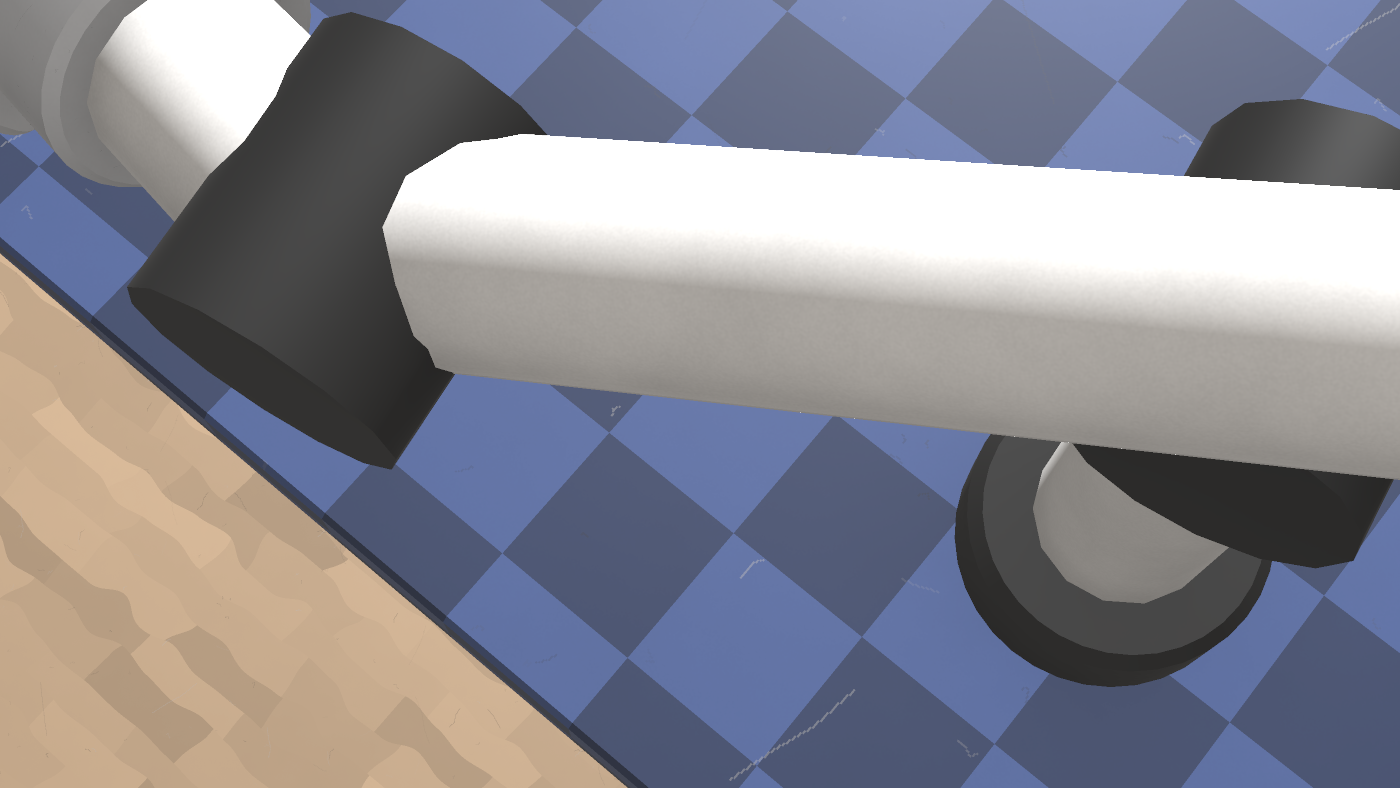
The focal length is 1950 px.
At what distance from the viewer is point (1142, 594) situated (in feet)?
1.815

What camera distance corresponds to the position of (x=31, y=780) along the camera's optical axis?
1.416 meters

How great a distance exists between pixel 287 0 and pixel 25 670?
108.7 centimetres

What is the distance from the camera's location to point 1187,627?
1.844 ft

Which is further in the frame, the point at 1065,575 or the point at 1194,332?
the point at 1065,575

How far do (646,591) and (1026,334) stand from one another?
0.856ft

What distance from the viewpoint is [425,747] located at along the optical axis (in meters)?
1.427

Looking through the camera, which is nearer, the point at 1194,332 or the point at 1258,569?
the point at 1194,332

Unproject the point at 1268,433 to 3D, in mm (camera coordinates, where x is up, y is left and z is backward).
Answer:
(-7, -103, -354)

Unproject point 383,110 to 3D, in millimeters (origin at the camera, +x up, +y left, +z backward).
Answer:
(60, 67, -410)

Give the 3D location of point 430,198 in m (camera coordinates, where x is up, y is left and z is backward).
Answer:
(0.040, 0.056, -0.404)

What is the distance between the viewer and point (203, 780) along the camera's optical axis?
141.8 centimetres

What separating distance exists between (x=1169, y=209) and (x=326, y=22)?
192 mm

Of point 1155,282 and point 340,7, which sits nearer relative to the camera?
point 1155,282

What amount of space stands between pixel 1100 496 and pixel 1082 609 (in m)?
0.073

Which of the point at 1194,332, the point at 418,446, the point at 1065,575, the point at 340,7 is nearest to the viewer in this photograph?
the point at 1194,332

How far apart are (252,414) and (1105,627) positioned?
270 mm

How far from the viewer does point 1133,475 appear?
1.425ft

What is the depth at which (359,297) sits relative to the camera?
402 mm

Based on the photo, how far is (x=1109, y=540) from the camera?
0.516 meters

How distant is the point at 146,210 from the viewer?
63.6 centimetres

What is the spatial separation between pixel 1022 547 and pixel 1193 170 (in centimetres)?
16.8

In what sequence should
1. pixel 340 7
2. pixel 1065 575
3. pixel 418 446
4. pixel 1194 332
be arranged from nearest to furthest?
pixel 1194 332 < pixel 1065 575 < pixel 418 446 < pixel 340 7
